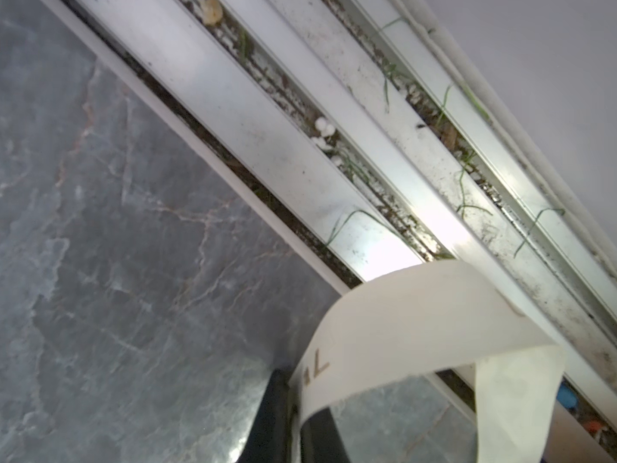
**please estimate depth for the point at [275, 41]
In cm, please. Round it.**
9cm

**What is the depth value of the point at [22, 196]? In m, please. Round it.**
0.08m

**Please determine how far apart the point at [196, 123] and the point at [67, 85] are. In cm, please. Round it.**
3cm

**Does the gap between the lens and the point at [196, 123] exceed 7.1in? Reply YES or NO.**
NO

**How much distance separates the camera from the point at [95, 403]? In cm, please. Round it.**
10cm

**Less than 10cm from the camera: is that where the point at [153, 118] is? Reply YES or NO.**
YES

